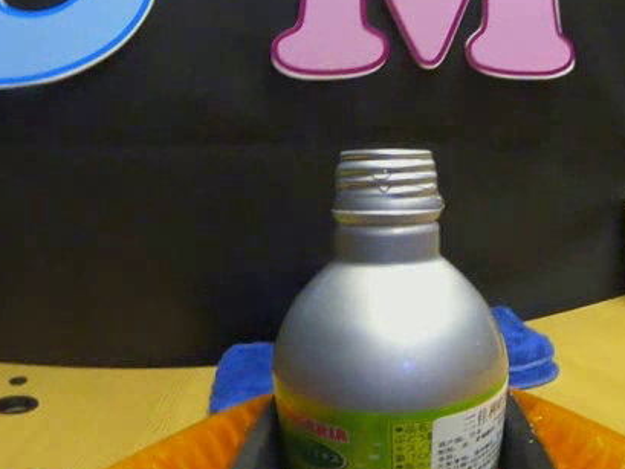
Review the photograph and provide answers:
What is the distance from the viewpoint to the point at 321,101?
381mm

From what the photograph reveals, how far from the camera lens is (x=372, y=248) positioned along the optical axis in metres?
0.104

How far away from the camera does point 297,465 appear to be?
11.0 centimetres

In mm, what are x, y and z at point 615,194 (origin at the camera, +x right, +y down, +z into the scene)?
(316, -40, 441)

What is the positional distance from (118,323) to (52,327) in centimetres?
6.8

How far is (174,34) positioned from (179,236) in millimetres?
186

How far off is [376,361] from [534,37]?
1.371ft

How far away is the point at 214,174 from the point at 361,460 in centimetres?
32.1

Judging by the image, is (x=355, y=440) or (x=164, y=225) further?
(x=164, y=225)

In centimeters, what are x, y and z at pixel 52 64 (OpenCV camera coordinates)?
(-22.5, -15.0, 34.8)

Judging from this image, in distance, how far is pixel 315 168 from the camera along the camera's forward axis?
1.290 ft

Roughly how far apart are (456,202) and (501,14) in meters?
0.204

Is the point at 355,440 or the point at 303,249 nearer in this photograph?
the point at 355,440

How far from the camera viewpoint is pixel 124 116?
36.7cm

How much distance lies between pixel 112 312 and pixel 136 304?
2.5cm

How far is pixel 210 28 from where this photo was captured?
357mm

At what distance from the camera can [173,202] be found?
386 millimetres

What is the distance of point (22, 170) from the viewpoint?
0.372 m

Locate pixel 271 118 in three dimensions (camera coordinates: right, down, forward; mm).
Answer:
(-35, -104, 379)

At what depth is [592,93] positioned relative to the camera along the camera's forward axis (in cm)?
41.4

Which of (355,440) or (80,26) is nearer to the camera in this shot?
(355,440)
